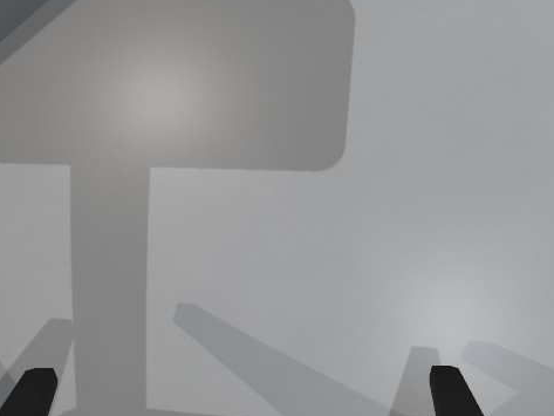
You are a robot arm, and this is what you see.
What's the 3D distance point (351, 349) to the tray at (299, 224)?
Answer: Roughly 1.3in.
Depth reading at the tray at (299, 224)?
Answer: 5.7in or so.
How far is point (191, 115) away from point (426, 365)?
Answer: Around 3.1in.
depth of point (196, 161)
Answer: That's 5.8in.
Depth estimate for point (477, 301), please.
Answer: 5.4in or so.
